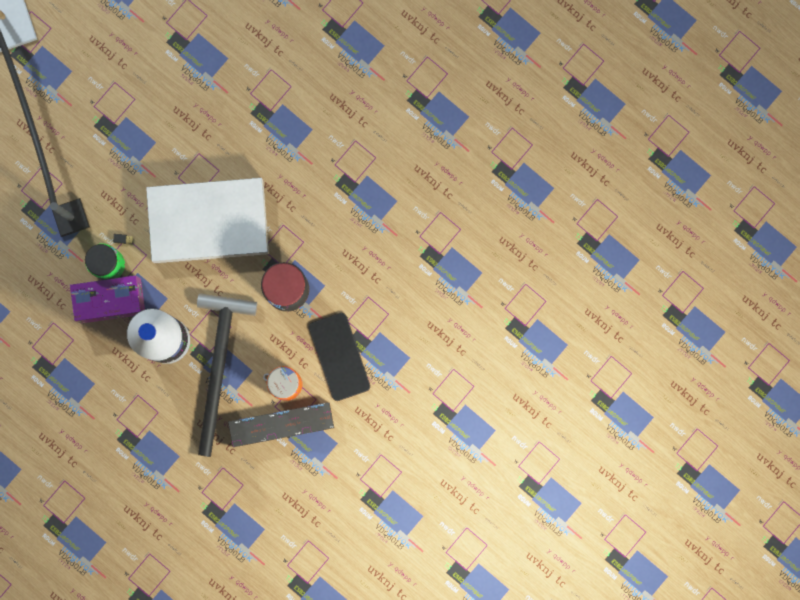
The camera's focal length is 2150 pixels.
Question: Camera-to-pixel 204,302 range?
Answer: approx. 13 feet

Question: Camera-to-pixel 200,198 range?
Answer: approx. 13 feet

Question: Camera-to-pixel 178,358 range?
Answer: approx. 13 feet

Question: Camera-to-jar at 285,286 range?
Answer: approx. 13 feet

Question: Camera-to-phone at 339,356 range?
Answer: approx. 13 feet

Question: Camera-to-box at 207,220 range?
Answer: approx. 13 feet

